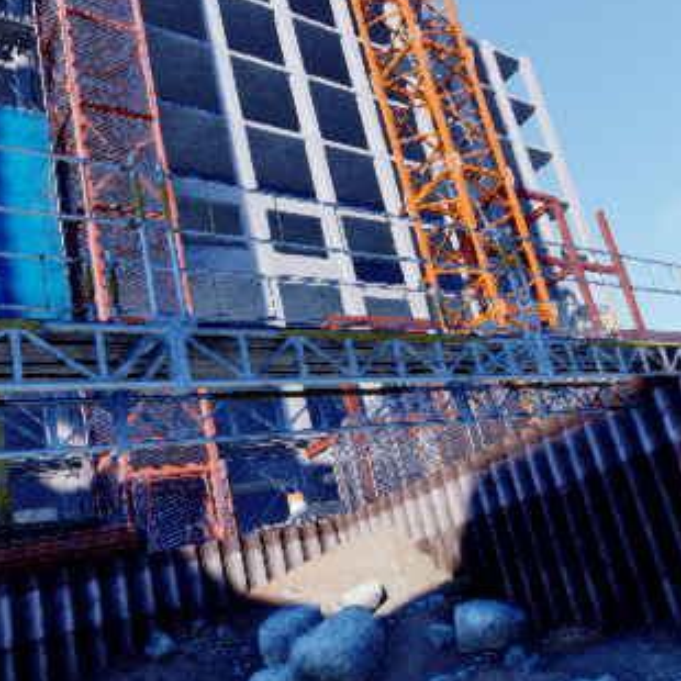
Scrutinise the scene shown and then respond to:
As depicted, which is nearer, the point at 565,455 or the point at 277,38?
the point at 565,455

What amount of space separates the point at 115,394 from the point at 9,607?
979 centimetres

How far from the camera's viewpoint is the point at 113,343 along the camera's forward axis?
5.81 m

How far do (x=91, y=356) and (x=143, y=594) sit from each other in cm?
1098

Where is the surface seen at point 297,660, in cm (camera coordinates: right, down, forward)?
(-61, 527, 1166)

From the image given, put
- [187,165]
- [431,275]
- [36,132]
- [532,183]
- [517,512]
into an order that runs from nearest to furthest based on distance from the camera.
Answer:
1. [517,512]
2. [431,275]
3. [36,132]
4. [187,165]
5. [532,183]

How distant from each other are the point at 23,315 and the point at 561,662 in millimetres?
18955

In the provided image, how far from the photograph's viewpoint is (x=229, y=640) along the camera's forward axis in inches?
586

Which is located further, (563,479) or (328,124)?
(328,124)

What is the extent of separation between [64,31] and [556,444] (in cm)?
2341

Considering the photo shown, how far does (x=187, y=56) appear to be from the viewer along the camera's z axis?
115ft

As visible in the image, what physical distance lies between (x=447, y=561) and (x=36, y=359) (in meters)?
10.9

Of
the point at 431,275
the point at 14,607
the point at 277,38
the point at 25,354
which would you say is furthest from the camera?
the point at 277,38

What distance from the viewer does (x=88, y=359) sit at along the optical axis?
6.00 meters

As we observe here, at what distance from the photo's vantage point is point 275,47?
134 feet

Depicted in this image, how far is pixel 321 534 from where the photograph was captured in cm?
1798

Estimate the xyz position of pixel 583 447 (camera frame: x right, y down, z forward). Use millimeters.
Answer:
(4244, 1867, 11563)

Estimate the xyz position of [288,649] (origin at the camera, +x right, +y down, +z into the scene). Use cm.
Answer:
(-85, 573, 1316)

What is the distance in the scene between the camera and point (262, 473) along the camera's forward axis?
24624 mm

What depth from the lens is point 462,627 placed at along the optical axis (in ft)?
36.6

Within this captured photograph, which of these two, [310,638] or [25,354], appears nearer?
[25,354]

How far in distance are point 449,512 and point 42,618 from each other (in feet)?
26.1

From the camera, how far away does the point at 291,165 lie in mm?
37312
